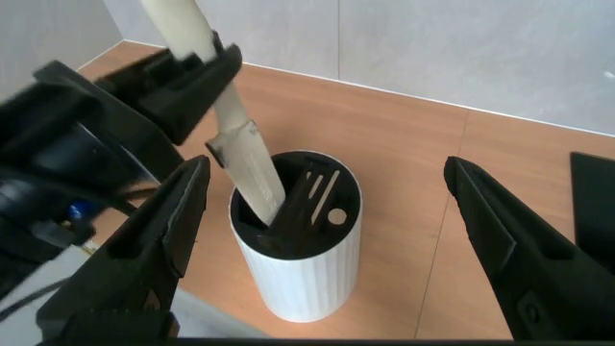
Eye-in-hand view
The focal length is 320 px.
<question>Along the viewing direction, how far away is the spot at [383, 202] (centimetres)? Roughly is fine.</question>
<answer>~56 cm</answer>
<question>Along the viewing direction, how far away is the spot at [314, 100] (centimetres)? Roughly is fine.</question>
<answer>~77 cm</answer>
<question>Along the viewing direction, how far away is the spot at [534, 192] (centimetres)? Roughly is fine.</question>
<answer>~55 cm</answer>
